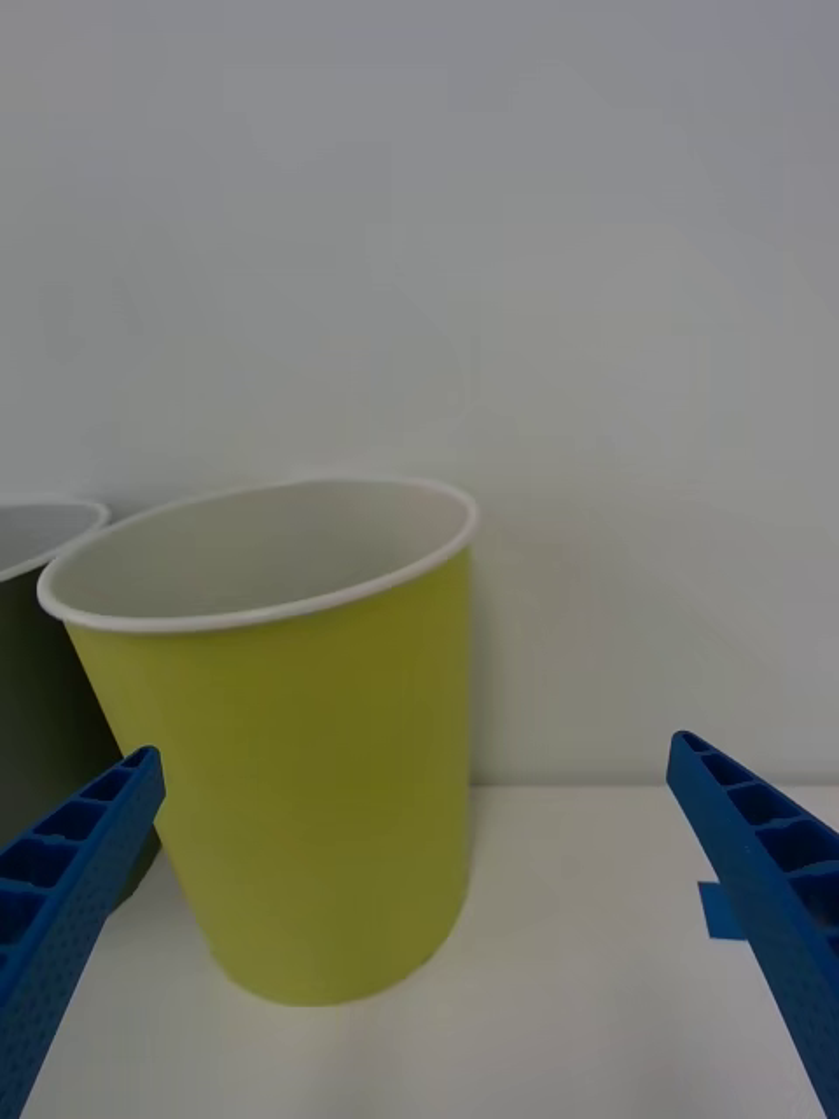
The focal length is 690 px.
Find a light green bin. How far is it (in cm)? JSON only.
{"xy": [315, 787], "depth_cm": 28.6}
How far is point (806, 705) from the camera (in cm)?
43.5
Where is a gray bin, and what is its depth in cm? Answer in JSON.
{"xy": [27, 700], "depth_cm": 34.4}
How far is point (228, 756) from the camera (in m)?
0.27
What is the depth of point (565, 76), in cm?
34.3
